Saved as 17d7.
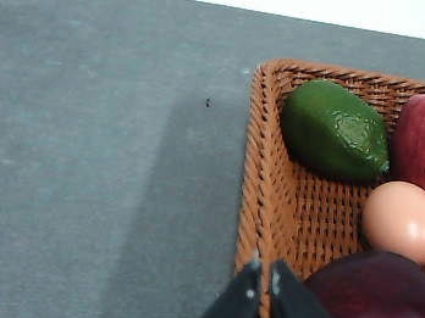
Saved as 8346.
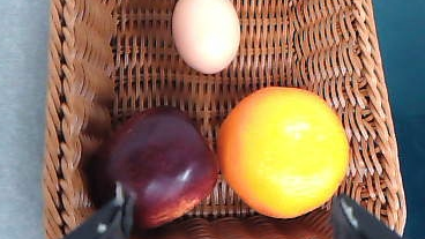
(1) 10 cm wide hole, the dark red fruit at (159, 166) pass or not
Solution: Yes
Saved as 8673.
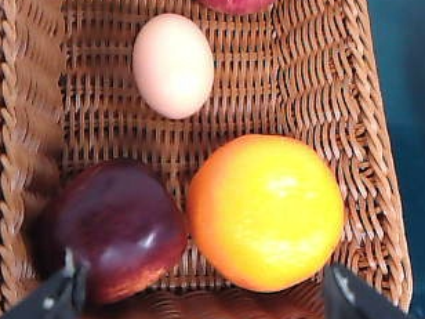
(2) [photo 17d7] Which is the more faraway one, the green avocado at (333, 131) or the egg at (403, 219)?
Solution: The green avocado
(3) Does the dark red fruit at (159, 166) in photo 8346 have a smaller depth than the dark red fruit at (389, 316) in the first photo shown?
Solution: No
